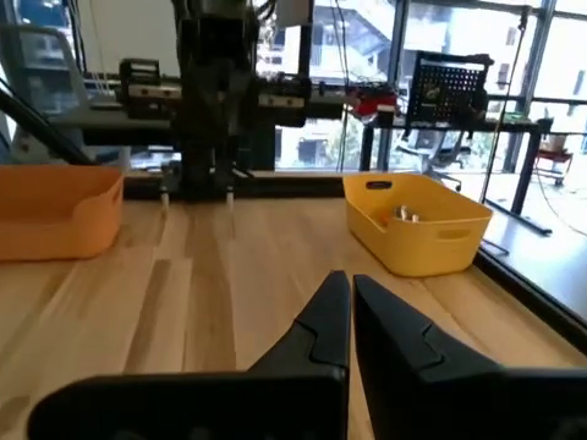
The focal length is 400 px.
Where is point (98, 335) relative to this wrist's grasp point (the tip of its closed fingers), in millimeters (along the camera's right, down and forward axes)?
(-191, 84, 256)

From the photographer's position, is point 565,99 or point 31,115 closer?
point 31,115

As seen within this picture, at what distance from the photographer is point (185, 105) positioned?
39.2 cm

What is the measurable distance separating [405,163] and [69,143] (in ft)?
10.695

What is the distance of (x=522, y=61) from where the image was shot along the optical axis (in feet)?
12.011

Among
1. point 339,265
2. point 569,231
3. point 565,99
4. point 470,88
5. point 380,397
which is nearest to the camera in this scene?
point 380,397

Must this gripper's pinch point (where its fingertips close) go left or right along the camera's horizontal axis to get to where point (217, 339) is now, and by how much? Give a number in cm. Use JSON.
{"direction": "left", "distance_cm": 8.7}

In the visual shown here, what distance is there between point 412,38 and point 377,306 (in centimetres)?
387.5

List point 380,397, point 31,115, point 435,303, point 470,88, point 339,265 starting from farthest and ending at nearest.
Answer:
1. point 470,88
2. point 31,115
3. point 339,265
4. point 435,303
5. point 380,397

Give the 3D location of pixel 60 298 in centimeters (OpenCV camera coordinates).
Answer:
(-23.4, 8.0, 41.4)

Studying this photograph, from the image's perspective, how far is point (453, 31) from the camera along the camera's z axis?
3441 millimetres

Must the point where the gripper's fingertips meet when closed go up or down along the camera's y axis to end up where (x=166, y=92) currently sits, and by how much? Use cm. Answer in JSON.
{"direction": "up", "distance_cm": 14.4}

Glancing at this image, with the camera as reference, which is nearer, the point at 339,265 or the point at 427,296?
the point at 427,296

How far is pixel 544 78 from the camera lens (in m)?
3.735

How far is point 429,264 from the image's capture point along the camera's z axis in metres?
0.464

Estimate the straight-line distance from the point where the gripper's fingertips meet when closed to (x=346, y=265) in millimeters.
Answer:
399

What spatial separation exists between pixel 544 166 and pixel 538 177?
0.134 metres

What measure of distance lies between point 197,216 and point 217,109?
0.297 meters

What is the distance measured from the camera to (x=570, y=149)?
380.0 centimetres

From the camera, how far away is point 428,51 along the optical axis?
212.2cm

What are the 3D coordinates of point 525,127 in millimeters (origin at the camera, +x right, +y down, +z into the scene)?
(1554, -619, 2541)

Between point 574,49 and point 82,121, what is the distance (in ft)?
14.676

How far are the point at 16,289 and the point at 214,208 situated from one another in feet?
0.998

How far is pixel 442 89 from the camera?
87.64 inches

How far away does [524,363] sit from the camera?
1.125 feet

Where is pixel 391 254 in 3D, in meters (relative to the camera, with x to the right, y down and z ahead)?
(0.120, 0.042, 0.474)

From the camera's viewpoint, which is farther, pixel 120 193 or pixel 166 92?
pixel 120 193
